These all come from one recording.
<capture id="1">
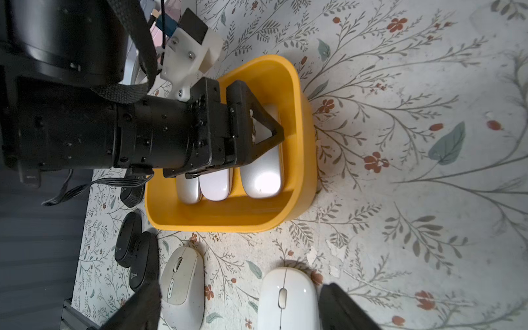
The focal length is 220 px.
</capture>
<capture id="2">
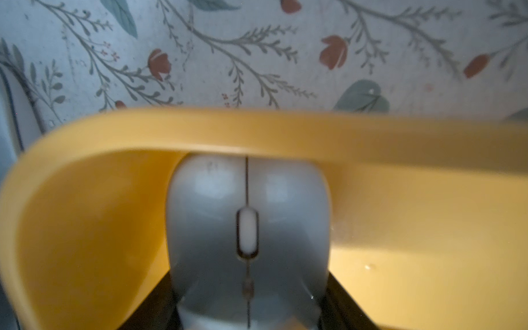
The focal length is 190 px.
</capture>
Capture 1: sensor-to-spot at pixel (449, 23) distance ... 20.8cm
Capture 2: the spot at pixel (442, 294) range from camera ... 11.4cm
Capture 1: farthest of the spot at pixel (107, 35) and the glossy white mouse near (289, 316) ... the glossy white mouse near (289, 316)
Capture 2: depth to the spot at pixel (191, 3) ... 7.9cm
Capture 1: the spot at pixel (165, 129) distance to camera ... 15.7cm
